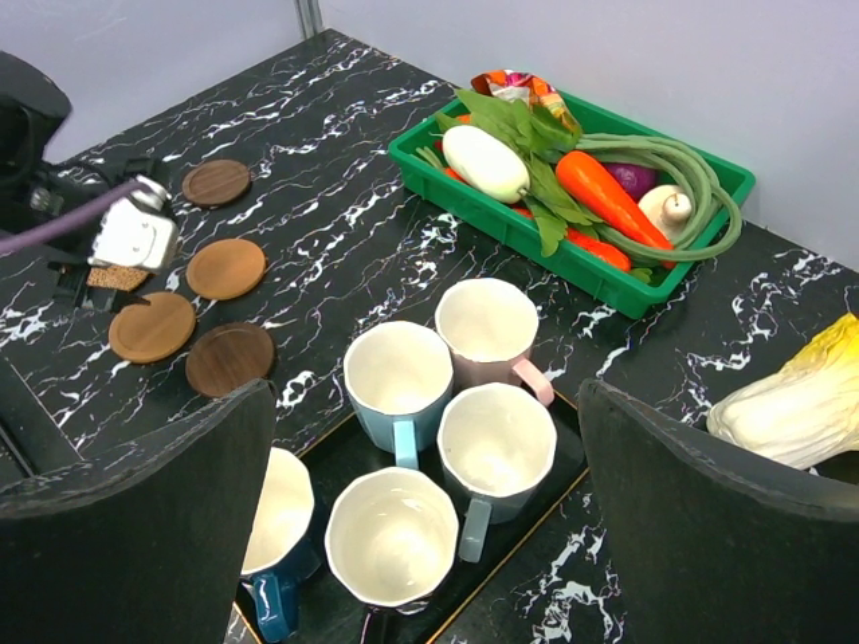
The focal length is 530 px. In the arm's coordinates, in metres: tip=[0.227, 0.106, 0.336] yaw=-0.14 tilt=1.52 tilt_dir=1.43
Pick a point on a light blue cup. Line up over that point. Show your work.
Light blue cup: at (397, 368)
Spot straight below the gripper: (436, 574)
Offset right in the picture ≈ -0.030 m
Offset up in the picture ≈ 0.157 m
Picture right, in the arm's axes = (cos(yaw), sin(yaw)) = (cos(-0.14), sin(-0.14)) = (0.990, -0.140)
Picture up, in the arm's axes = (-sin(yaw), cos(yaw)) = (0.140, 0.990)
Move = offset right * picture right + offset up * picture up = -0.030 * (0.990, -0.140) + 0.157 * (0.140, 0.990) = (-0.008, 0.160) m
Target = tip + move = (0.227, 0.106) + (-0.008, 0.160) = (0.219, 0.266) m
Distance to move = sqrt((-0.008)^2 + 0.160^2) = 0.160 m
Lined up before the move (within 0.02 m)? 0.160 >= 0.02, so no
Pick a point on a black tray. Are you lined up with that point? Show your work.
Black tray: at (344, 455)
Spot straight below the gripper: (436, 574)
Offset right in the picture ≈ -0.084 m
Offset up in the picture ≈ 0.121 m
Picture right, in the arm's axes = (cos(yaw), sin(yaw)) = (cos(-0.14), sin(-0.14)) = (0.990, -0.140)
Picture up, in the arm's axes = (-sin(yaw), cos(yaw)) = (0.140, 0.990)
Move = offset right * picture right + offset up * picture up = -0.084 * (0.990, -0.140) + 0.121 * (0.140, 0.990) = (-0.066, 0.132) m
Target = tip + move = (0.227, 0.106) + (-0.066, 0.132) = (0.161, 0.238) m
Distance to move = sqrt((-0.066)^2 + 0.132^2) = 0.148 m
Lined up (within 0.02 m)? 0.148 >= 0.02, so no
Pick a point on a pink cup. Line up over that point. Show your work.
Pink cup: at (487, 321)
Spot straight below the gripper: (436, 574)
Offset right in the picture ≈ 0.045 m
Offset up in the picture ≈ 0.200 m
Picture right, in the arm's axes = (cos(yaw), sin(yaw)) = (cos(-0.14), sin(-0.14)) = (0.990, -0.140)
Picture up, in the arm's axes = (-sin(yaw), cos(yaw)) = (0.140, 0.990)
Move = offset right * picture right + offset up * picture up = 0.045 * (0.990, -0.140) + 0.200 * (0.140, 0.990) = (0.073, 0.192) m
Target = tip + move = (0.227, 0.106) + (0.073, 0.192) = (0.300, 0.298) m
Distance to move = sqrt(0.073^2 + 0.192^2) = 0.205 m
Lined up before the move (within 0.02 m)? 0.205 >= 0.02, so no
